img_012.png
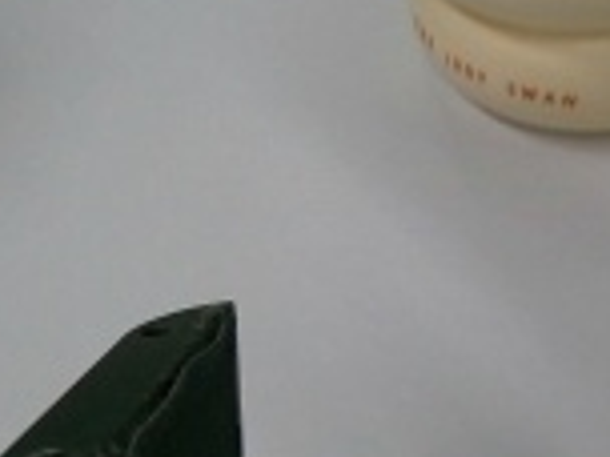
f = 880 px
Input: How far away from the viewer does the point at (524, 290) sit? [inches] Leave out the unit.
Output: 7.7
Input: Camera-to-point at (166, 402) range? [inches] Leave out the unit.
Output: 3.1
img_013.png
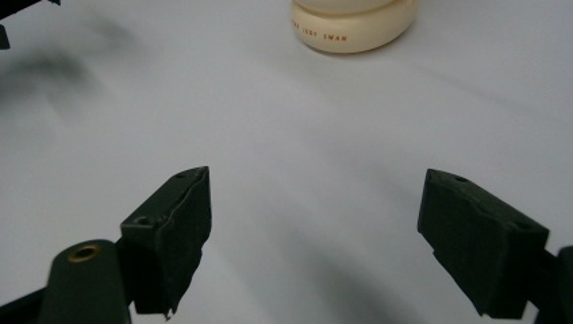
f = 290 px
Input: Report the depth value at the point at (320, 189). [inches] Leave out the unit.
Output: 6.6
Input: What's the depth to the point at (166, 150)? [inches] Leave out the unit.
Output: 8.3
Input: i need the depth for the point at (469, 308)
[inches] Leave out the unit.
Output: 4.8
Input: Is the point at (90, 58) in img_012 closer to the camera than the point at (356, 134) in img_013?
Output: Nope.
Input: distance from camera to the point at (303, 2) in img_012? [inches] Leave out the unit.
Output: 11.1
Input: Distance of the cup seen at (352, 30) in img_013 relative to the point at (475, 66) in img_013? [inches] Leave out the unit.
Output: 3.4
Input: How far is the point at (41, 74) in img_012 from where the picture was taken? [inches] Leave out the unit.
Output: 11.9
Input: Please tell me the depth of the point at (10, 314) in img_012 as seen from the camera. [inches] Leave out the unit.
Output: 9.6
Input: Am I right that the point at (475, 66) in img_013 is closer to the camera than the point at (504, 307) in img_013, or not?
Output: Nope.
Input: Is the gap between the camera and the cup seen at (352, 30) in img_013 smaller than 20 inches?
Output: Yep.
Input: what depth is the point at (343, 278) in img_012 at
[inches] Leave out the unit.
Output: 8.5
